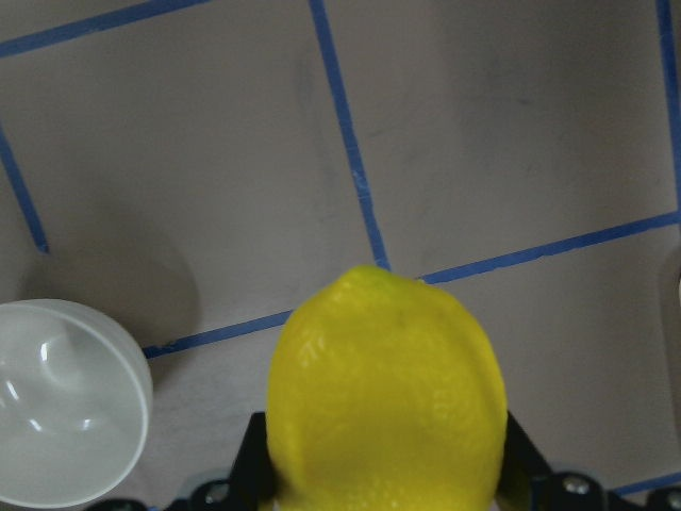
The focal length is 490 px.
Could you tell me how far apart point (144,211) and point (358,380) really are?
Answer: Around 28.7 centimetres.
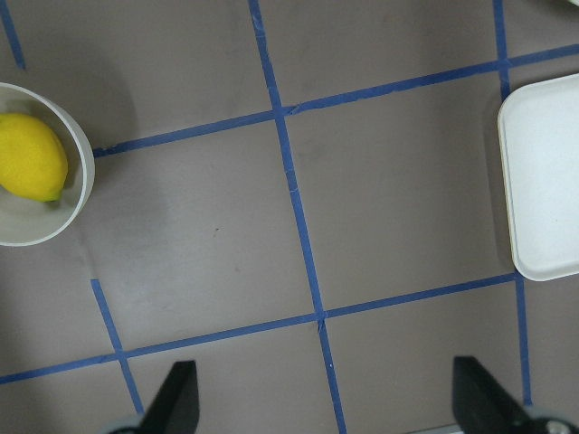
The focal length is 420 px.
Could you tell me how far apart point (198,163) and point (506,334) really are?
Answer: Around 41.6 centimetres.
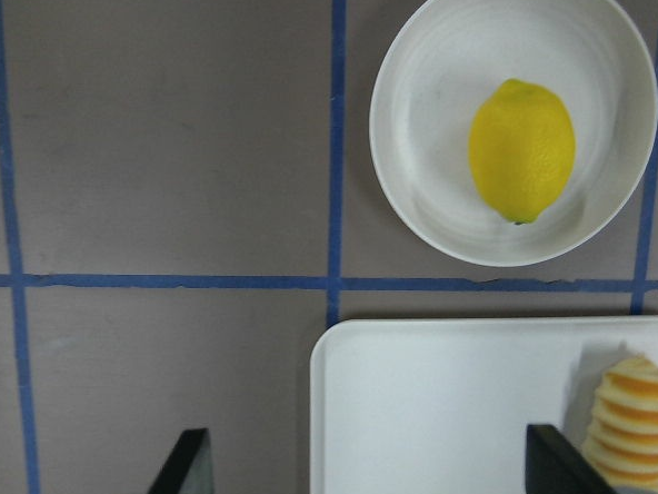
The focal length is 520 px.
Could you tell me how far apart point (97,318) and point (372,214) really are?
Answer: Around 22.4 centimetres.
